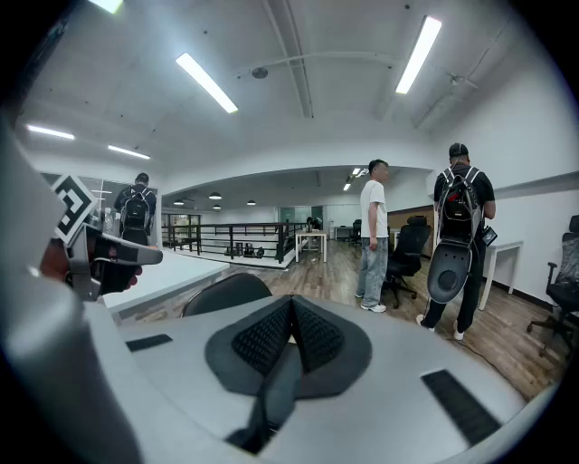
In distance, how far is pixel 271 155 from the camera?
3071 mm

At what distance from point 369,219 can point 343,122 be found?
2.676 metres

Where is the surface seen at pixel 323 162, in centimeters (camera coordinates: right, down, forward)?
(74.2, -146.9, 278.0)

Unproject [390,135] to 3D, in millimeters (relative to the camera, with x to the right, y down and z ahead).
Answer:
(2288, -2142, 2329)

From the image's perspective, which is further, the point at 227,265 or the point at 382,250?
the point at 382,250

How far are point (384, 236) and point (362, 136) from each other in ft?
8.248

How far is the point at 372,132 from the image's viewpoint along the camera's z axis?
2435mm

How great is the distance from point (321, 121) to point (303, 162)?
1125 millimetres

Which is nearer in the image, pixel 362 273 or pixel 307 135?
pixel 362 273

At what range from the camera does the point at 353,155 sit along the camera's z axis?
2.607m

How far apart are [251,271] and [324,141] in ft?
10.968

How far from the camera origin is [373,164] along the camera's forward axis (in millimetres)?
1464

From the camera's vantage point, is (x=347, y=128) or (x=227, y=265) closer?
(x=227, y=265)

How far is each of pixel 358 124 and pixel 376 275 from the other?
318.0cm

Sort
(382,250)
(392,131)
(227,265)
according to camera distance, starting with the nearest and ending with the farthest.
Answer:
(227,265)
(382,250)
(392,131)

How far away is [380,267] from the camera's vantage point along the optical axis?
4.467ft

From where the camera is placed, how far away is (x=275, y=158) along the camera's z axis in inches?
120.17

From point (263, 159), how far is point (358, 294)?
3392 millimetres

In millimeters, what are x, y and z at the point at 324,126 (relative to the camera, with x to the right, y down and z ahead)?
(806, -2394, 2687)

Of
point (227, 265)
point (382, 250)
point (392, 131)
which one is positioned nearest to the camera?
point (227, 265)

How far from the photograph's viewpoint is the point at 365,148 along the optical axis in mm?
2520

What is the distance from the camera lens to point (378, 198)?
1.303 metres

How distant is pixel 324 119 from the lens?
265.3 centimetres
